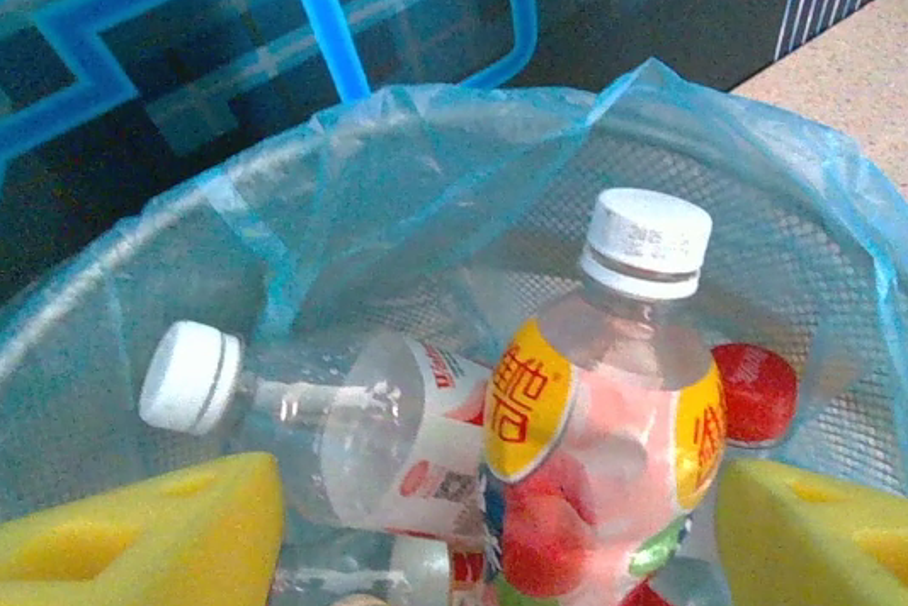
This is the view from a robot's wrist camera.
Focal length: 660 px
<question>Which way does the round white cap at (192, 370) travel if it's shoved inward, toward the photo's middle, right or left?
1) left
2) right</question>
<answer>2</answer>
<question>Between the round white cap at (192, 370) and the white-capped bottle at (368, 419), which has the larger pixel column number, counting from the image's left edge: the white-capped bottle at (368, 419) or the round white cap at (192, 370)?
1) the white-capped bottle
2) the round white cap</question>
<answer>1</answer>
